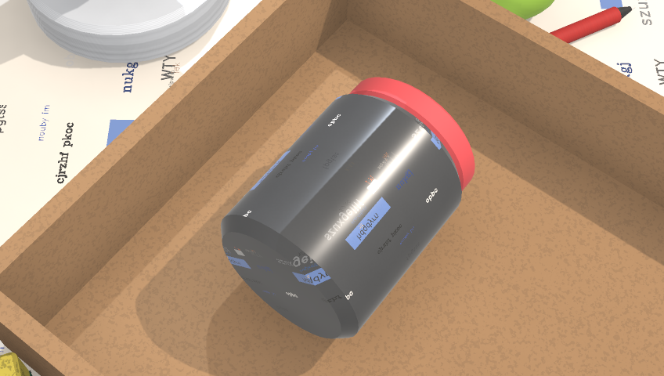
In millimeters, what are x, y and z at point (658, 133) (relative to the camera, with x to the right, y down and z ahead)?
(175, -29, 502)

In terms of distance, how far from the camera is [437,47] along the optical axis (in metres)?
0.571

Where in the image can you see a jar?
(349, 207)

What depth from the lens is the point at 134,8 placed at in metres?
0.573

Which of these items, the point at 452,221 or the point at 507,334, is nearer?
the point at 507,334

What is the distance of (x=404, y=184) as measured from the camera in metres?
0.456

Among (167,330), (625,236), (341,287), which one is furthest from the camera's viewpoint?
(625,236)

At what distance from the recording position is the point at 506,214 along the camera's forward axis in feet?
1.773

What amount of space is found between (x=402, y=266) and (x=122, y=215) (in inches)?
6.09

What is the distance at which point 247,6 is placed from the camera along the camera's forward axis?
620 mm

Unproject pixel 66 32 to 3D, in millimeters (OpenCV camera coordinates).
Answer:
(-162, -95, 575)

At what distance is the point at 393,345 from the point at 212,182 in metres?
0.143

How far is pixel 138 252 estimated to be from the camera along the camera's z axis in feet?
1.721

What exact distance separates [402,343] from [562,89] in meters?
0.168

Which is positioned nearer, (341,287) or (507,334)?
(341,287)

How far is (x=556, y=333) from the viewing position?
19.83 inches

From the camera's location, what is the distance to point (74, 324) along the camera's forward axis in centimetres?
50.2

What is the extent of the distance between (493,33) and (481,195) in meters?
0.093
